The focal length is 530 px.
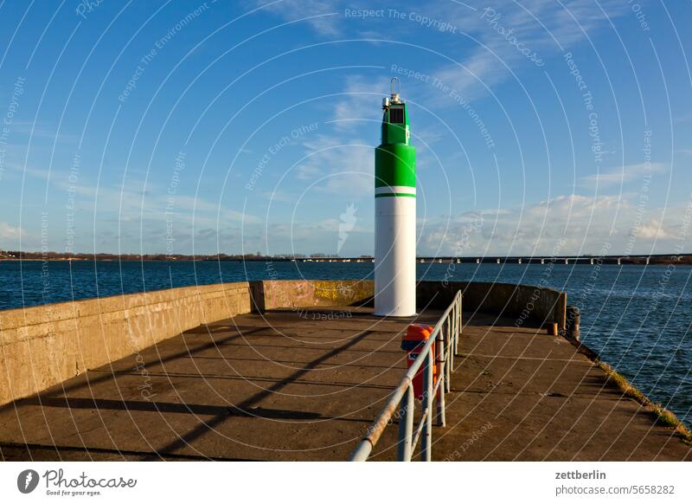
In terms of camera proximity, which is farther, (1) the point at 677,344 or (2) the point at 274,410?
(1) the point at 677,344

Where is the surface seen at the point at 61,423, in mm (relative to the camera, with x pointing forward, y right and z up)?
(6461, -3433, -2075)

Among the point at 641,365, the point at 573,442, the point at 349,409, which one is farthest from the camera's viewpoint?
the point at 641,365

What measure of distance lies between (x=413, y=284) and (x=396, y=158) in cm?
390

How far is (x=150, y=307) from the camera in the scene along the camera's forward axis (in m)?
11.9

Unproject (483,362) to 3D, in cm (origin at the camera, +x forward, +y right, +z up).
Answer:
(1037, 267, -214)

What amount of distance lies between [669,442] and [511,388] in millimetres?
2618

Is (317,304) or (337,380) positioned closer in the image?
(337,380)

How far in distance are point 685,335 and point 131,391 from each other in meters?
30.2

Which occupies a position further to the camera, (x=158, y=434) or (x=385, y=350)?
(x=385, y=350)

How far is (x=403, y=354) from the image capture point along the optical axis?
10.9 metres

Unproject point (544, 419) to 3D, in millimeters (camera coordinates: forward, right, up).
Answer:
(6797, 2523, -2127)

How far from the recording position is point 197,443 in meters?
5.77

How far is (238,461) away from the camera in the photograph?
531 cm

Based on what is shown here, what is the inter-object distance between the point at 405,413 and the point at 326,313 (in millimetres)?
14387

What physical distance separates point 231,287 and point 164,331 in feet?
15.4

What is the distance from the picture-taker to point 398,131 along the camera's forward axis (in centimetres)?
1586

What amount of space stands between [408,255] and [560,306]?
4.44m

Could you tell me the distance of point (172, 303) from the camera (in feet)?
42.9

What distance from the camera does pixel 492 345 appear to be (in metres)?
12.1

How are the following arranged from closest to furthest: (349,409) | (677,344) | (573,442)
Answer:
(573,442) < (349,409) < (677,344)

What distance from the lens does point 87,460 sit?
533 centimetres

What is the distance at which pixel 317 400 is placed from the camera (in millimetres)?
7590
